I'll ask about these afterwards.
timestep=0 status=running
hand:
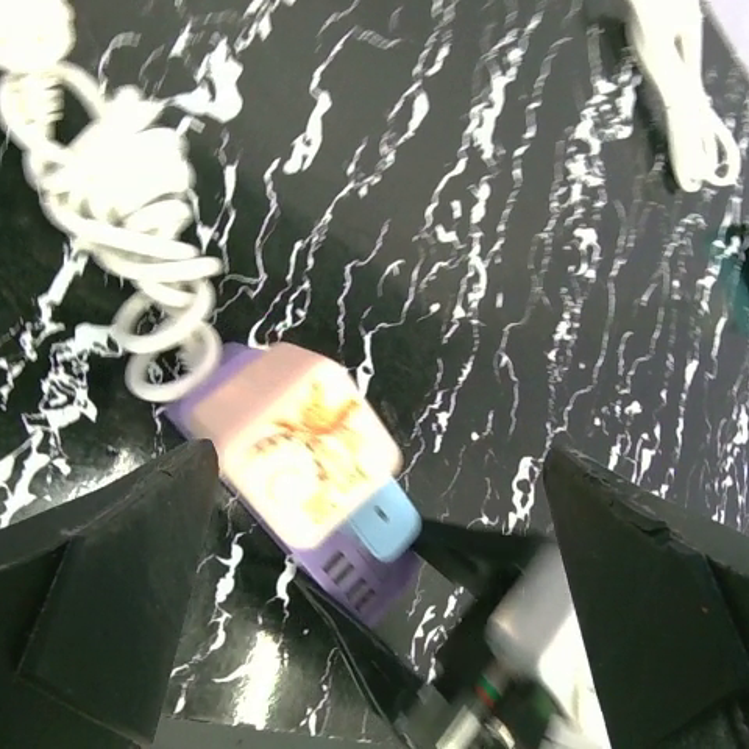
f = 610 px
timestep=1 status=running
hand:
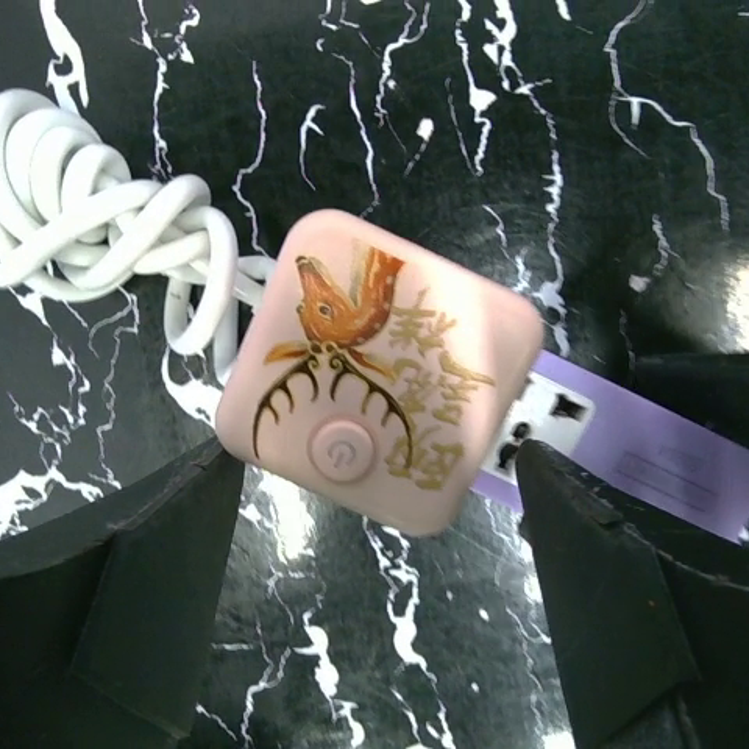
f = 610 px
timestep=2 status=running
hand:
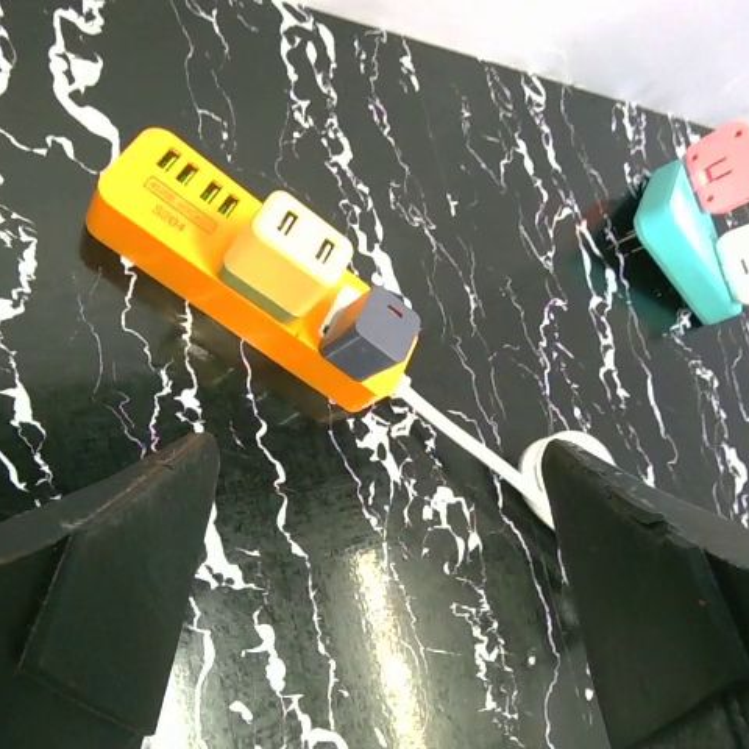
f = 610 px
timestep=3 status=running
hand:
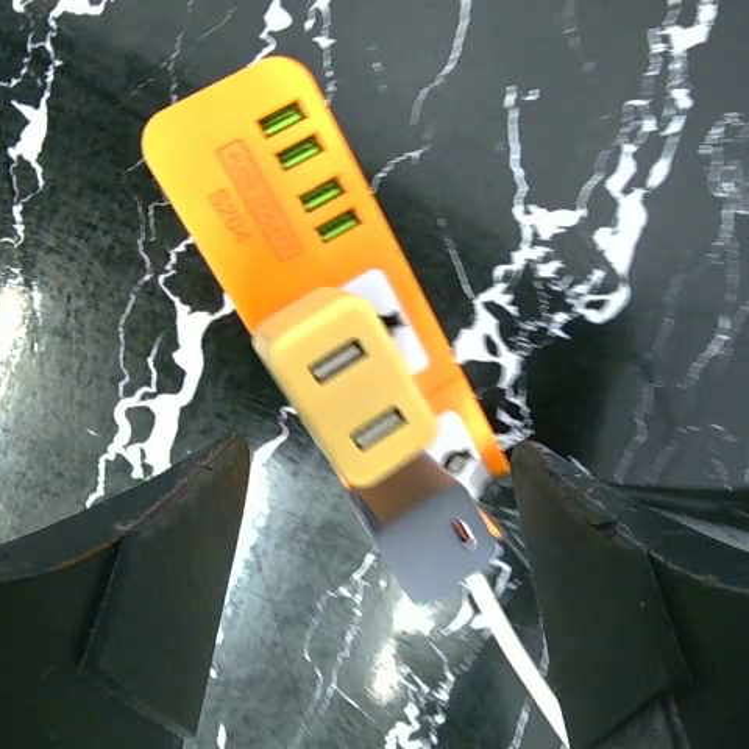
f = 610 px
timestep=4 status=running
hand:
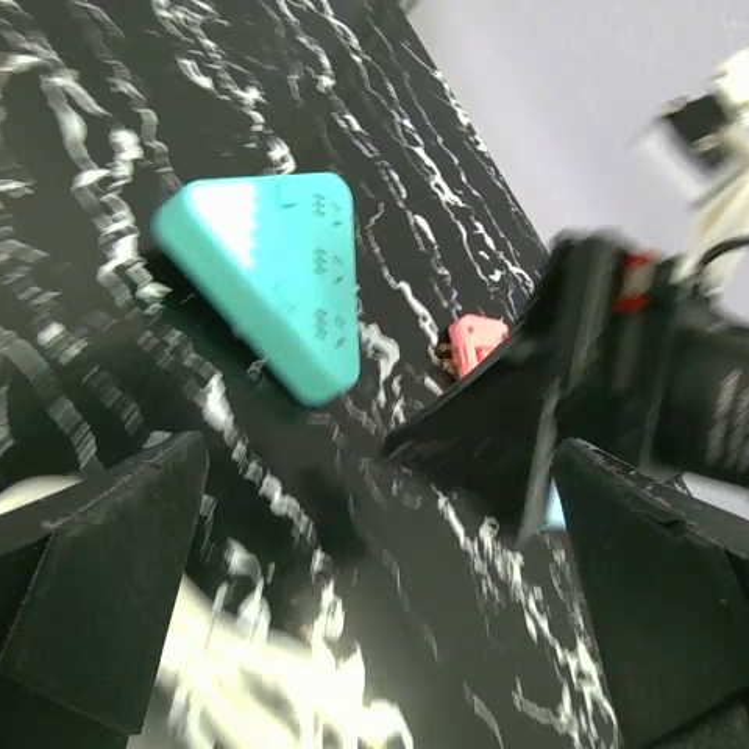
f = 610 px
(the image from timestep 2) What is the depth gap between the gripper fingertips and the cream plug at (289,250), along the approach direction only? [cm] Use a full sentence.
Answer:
Moving straight along its axis, the tool tip reaches the level of the cream plug at (289,250) after 10.7 centimetres.
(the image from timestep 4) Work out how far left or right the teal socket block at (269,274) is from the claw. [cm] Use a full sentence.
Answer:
Lining my fingers up with the teal socket block at (269,274) takes a sideways move of 6.2 centimetres to the left.
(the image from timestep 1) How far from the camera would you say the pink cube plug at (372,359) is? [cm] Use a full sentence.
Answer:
The camera sees the pink cube plug at (372,359) at a depth of 12.3 centimetres.
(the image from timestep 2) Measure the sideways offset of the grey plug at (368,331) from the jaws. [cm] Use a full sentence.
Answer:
To be in line with the grey plug at (368,331), the fingertips should slide 0.7 centimetres to the left.
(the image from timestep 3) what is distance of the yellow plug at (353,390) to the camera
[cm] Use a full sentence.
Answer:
The camera depth at the yellow plug at (353,390) is 13.3 centimetres.
